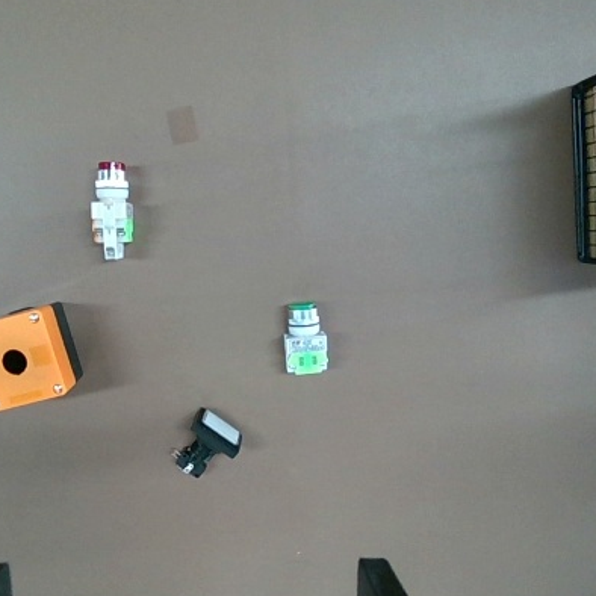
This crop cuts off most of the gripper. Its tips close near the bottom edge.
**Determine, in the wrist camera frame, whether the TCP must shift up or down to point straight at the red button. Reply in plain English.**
In this camera frame, the fingers aim at the red button once they move up.

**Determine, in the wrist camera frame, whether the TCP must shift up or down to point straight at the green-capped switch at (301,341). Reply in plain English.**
In this camera frame, the fingers aim at the green-capped switch at (301,341) once they move up.

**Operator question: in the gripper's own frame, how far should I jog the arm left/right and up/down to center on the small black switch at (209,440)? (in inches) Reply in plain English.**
To center the small black switch at (209,440) on the tool axis, the gripper moves 0.2 inches to the left and 2.1 inches down.

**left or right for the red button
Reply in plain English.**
From the hand's current position, the red button is to the left.

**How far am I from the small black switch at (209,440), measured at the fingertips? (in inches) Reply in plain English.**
The Euclidean distance from the gripper fingertips to the small black switch at (209,440) is 15.2 inches.

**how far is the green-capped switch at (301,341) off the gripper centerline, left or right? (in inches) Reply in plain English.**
Compared with the fingertips, the green-capped switch at (301,341) sits off to the side by 3.1 inches to the right.

